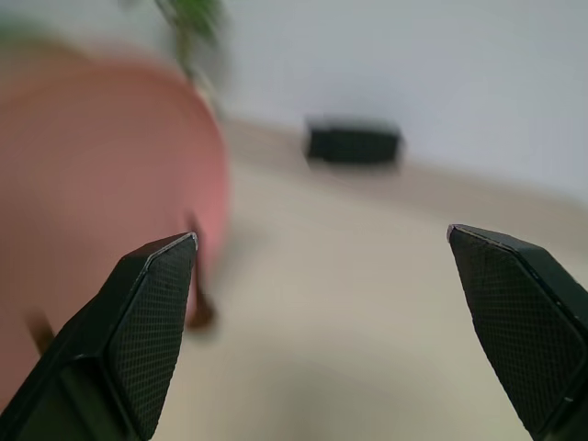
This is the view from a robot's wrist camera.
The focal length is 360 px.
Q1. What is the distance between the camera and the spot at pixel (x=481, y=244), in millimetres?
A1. 85

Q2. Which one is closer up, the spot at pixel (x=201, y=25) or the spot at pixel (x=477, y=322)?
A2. spot at pixel (x=477, y=322)

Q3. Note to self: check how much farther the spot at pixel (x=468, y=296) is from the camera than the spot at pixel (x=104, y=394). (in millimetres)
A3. 33

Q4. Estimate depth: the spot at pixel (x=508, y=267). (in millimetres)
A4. 75

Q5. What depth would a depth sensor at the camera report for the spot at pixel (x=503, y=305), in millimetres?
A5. 77

